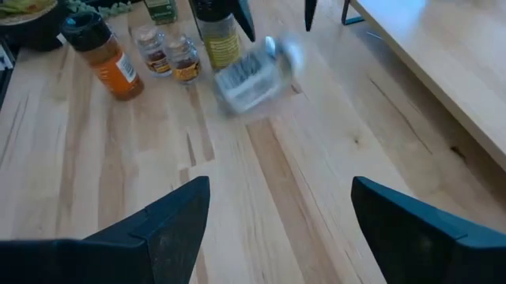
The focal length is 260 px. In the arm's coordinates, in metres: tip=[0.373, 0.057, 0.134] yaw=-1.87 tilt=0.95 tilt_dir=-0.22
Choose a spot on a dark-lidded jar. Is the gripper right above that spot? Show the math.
Dark-lidded jar: at (87, 32)
Spot straight below the gripper: (285, 253)
Gap right in the image ≈ -0.197 m
Gap up in the image ≈ 0.200 m
Image right, in the arm's axes = (cos(yaw), sin(yaw)) = (cos(-1.87), sin(-1.87)) = (-0.295, -0.956)
Image up, in the arm's axes = (-sin(yaw), cos(yaw)) = (0.956, -0.295)
Move = gap right * image right + gap up * image up = -0.197 * (-0.295, -0.956) + 0.200 * (0.956, -0.295) = (0.249, 0.129) m
Target = tip + move = (0.373, 0.057) + (0.249, 0.129) = (0.622, 0.186) m
Length of the move = sqrt(0.249^2 + 0.129^2) = 0.280 m
Lined up (within 0.02 m)? 0.280 >= 0.02, so no
